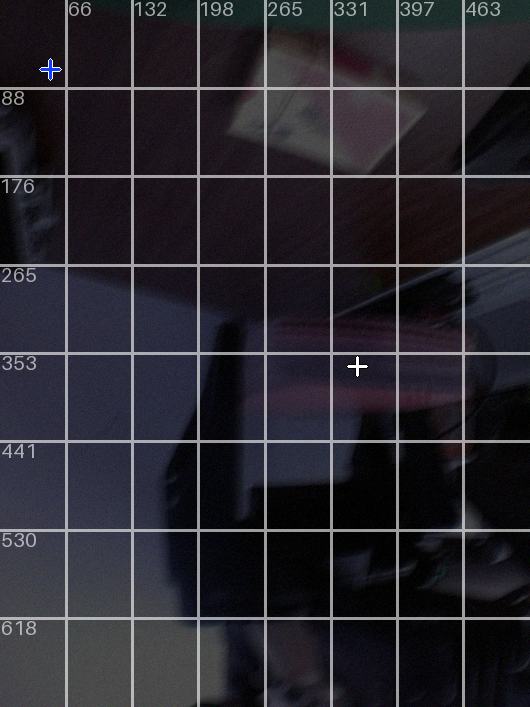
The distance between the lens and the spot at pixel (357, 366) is 10.6 cm.
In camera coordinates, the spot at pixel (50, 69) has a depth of 18.4 cm.
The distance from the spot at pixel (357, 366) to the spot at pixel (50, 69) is 23.4 cm.
